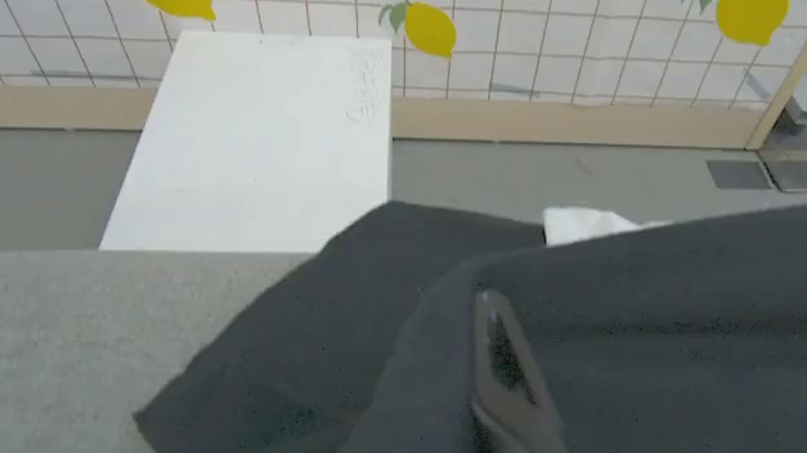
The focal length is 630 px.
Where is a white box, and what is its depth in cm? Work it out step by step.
Location: (252, 143)
Endpoints: (141, 136), (391, 144)
Apparent size = √((391 - 141)² + (144 - 136)²) = 250 px
Real size ≈ 22.4 cm
Depth = focal length · real size / apparent size = 630 · 22.4 / 250 = 56.4 cm
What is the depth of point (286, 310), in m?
0.210
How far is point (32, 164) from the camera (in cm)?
72.6
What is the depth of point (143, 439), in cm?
17.7
